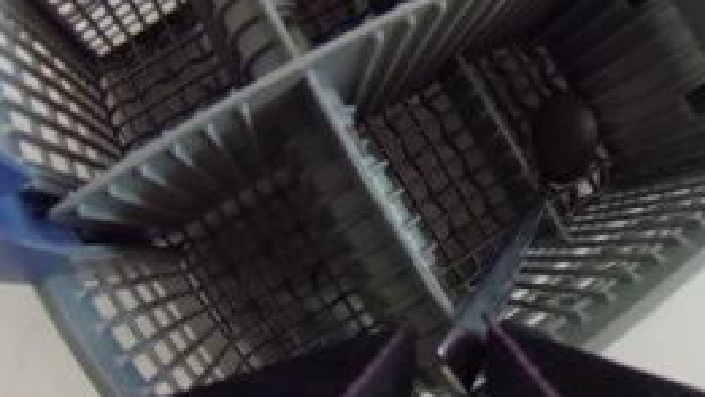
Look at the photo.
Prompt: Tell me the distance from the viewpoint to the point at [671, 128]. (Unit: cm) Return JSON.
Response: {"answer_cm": 16.3}

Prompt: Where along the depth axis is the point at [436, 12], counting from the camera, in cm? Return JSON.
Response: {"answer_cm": 11.6}

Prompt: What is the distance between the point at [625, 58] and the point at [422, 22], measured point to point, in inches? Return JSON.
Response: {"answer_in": 3.1}

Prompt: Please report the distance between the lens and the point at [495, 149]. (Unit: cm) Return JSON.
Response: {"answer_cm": 18.7}

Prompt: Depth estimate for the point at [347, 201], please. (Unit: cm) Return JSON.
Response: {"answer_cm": 13.1}

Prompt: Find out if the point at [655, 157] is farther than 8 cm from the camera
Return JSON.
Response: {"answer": true}

